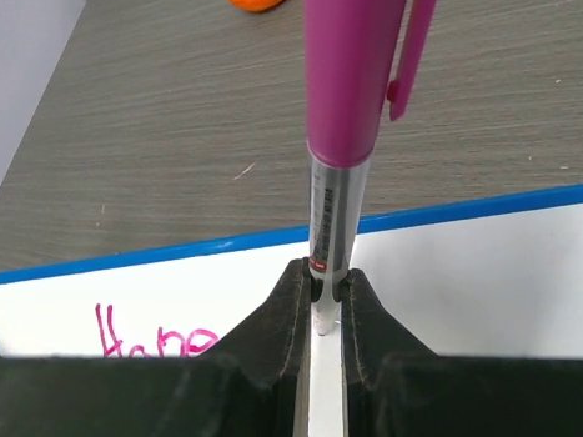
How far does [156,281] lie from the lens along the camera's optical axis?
0.21 meters

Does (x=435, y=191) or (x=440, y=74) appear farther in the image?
(x=440, y=74)

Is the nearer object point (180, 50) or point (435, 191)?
point (435, 191)

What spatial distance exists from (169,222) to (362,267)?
12.41 inches

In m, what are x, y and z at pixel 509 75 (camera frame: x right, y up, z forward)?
(0.151, 0.099, 0.325)

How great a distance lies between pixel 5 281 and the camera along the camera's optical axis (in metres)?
0.24

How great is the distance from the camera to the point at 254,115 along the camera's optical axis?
1.485 feet

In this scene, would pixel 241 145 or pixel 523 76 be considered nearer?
pixel 523 76

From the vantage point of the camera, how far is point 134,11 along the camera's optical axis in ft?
2.17

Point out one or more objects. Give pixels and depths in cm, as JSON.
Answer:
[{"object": "pink marker", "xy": [353, 45], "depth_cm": 5.8}]

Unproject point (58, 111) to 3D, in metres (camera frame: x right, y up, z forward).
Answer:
(-0.304, 0.140, 0.667)

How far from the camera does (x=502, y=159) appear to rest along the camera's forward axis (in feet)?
1.00

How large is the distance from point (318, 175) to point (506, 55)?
30.6 centimetres

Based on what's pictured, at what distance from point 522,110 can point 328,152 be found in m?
0.28

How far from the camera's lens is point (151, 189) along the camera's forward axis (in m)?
0.49

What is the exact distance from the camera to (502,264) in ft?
0.51

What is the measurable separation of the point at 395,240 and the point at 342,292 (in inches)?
1.98

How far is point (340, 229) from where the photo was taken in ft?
0.34
